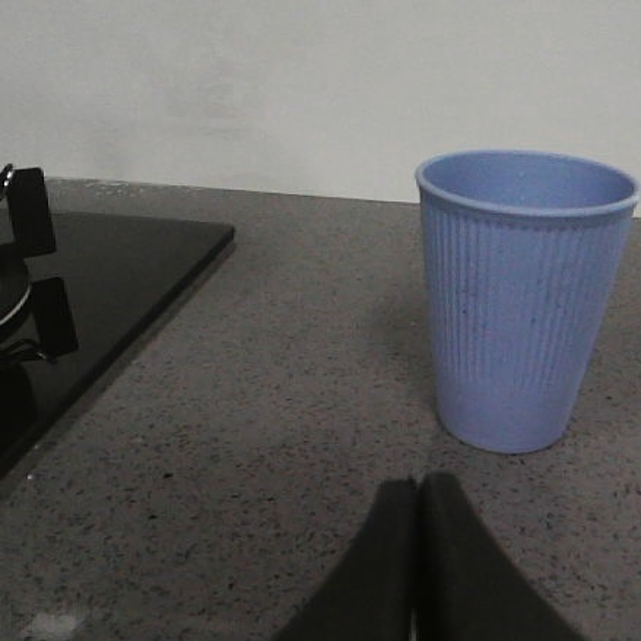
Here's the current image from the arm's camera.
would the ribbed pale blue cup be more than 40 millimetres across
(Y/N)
Y
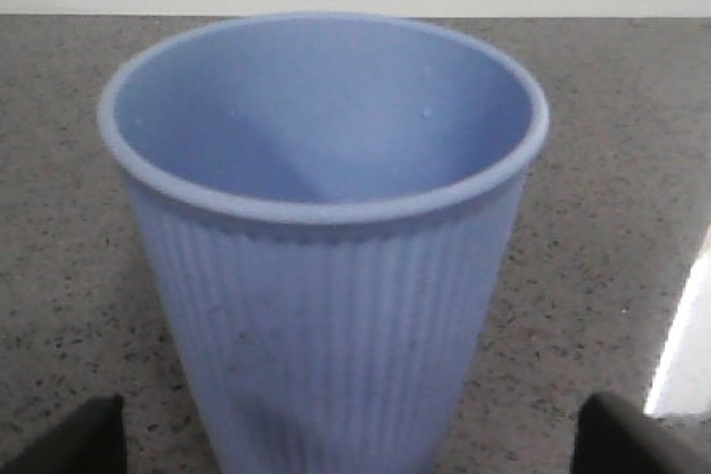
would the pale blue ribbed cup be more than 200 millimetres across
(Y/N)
N
